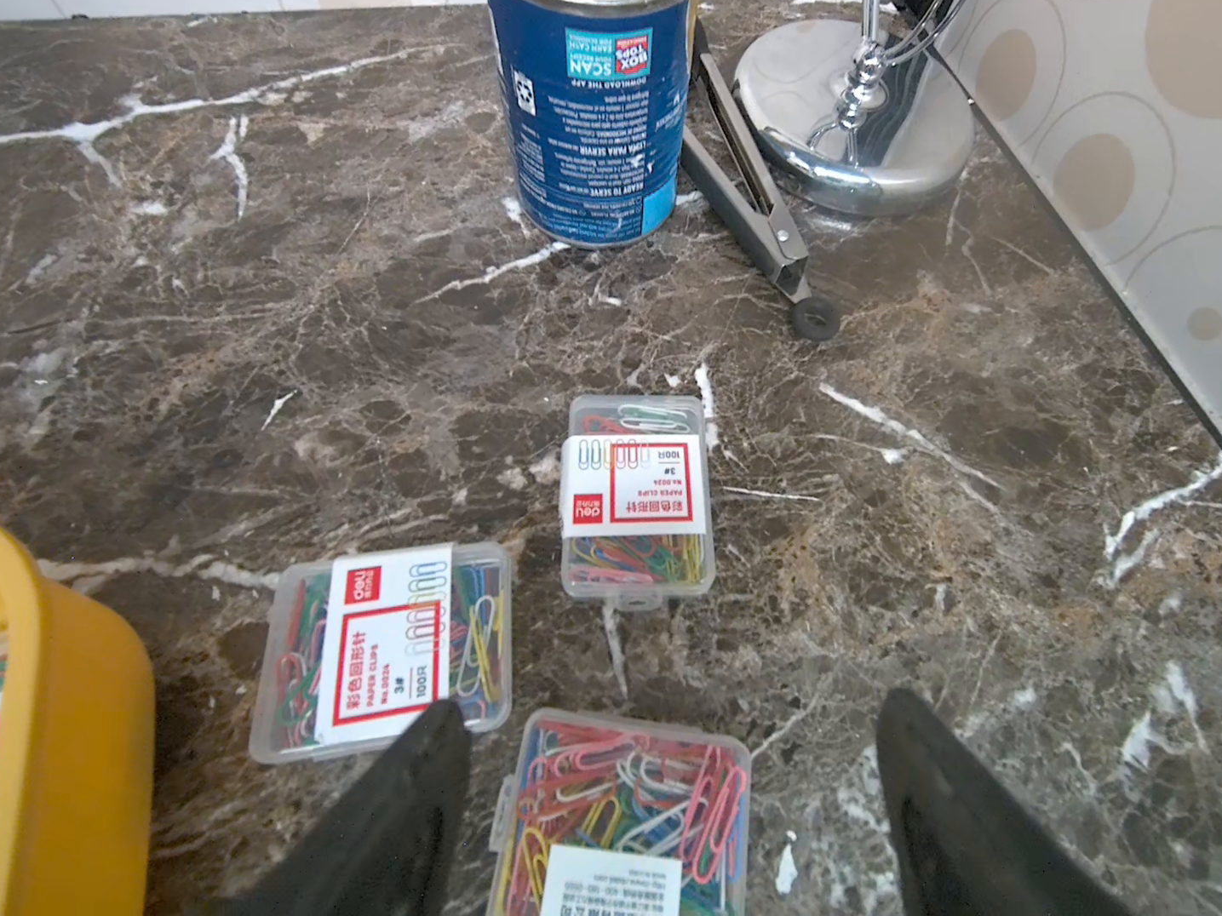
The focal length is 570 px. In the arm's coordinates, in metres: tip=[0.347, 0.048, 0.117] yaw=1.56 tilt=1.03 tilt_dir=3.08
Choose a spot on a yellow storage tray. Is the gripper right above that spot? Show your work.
Yellow storage tray: at (81, 676)
Going straight down, the gripper lands at: (650, 754)
Error right in the image ~ -0.140 m
Error up in the image ~ 0.012 m
Image right, in the arm's axes = (cos(yaw), sin(yaw)) = (cos(1.56), sin(1.56)) = (0.011, 1.000)
Image up, in the arm's axes = (-sin(yaw), cos(yaw)) = (-1.000, 0.011)
Move = error right * image right + error up * image up = -0.140 * (0.011, 1.000) + 0.012 * (-1.000, 0.011) = (-0.014, -0.140) m
Target = tip + move = (0.347, 0.048) + (-0.014, -0.140) = (0.333, -0.092) m
Length of the move = sqrt((-0.014)**2 + (-0.140)**2) = 0.141 m
Lined up (within 0.02 m)? 0.141 >= 0.02, so no
